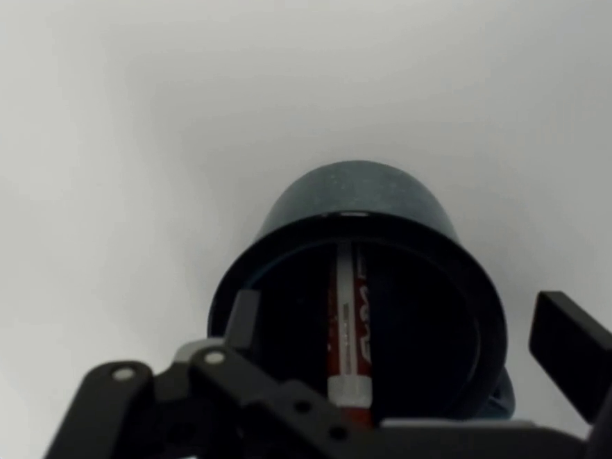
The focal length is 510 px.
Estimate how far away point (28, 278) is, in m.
0.29
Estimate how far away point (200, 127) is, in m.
0.24
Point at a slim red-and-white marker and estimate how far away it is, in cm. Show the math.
Position in the image: (350, 387)
Endpoints: (328, 334), (369, 334)
Apparent size = 369 - 328 = 41 px
Actual size: about 1.5 cm
Depth = focal length * actual size / apparent size = 510 * 1.5 / 41 = 18.7 cm
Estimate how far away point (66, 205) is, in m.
0.27
